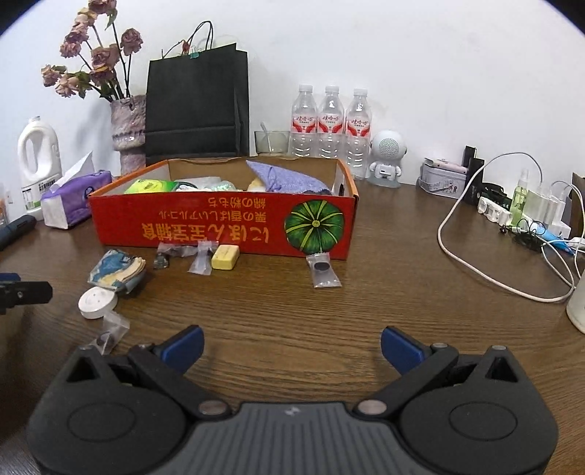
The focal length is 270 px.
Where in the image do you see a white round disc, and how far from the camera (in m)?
(97,302), 0.196 m

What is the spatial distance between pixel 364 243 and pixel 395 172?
0.366 m

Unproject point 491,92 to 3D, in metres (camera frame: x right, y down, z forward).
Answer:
(0.521, -0.452, 0.467)

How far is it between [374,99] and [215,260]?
569 millimetres

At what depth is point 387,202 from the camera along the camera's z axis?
48.8 centimetres

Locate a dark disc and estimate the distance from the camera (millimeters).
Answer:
(321, 265), 265 millimeters

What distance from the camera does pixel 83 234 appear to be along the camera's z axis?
0.341 metres

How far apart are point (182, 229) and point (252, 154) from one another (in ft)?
1.526

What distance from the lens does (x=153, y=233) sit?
28.8 cm

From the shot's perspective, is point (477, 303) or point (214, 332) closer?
point (214, 332)

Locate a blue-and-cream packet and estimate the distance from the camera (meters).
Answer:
[117,270], 0.223 meters

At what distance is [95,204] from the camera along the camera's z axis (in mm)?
272

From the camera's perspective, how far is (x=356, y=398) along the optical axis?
5.85 inches

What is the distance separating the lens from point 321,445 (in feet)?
0.145

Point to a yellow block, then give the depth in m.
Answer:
(226, 257), 0.266 m

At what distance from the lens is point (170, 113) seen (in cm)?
53.6

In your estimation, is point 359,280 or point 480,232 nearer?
point 359,280

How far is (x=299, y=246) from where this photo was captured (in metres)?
0.282

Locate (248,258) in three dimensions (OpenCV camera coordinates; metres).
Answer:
(-0.048, -0.005, 0.287)

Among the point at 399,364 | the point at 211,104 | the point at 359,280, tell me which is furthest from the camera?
the point at 211,104

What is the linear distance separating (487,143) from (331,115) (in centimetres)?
43.7

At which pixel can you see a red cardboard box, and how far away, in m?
(223, 227), 0.277 m
